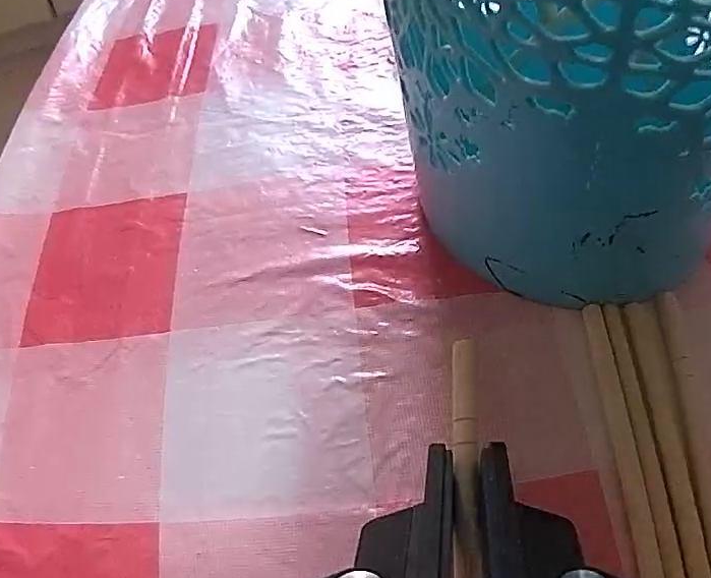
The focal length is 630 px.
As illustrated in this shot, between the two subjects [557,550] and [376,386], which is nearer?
[557,550]

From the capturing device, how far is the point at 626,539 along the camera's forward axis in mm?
127

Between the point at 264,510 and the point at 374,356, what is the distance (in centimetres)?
5.0

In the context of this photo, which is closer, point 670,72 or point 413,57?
point 670,72

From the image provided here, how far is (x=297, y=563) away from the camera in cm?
13.4

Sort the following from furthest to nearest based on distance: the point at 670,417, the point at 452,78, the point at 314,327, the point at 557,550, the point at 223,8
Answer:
the point at 223,8, the point at 314,327, the point at 670,417, the point at 452,78, the point at 557,550

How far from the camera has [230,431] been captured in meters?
0.156

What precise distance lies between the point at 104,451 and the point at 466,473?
0.096 meters

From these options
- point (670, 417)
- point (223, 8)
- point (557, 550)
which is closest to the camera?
point (557, 550)

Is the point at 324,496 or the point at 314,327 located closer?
the point at 324,496

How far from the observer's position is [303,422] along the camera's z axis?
0.156m

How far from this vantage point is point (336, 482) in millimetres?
145

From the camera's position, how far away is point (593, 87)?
104mm

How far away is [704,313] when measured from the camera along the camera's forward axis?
0.161 metres

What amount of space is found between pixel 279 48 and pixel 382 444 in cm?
18.1

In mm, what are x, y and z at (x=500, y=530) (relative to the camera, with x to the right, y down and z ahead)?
(21, 36, 87)

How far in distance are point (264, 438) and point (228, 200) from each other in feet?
0.279

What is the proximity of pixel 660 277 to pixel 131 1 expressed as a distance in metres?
0.292

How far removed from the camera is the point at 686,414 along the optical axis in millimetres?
143

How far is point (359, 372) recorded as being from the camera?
162mm

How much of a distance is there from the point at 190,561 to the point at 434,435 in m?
0.068

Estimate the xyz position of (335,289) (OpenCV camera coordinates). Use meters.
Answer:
(-0.006, 0.000, 0.179)

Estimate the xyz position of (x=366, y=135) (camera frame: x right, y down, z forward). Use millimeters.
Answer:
(3, -54, 217)
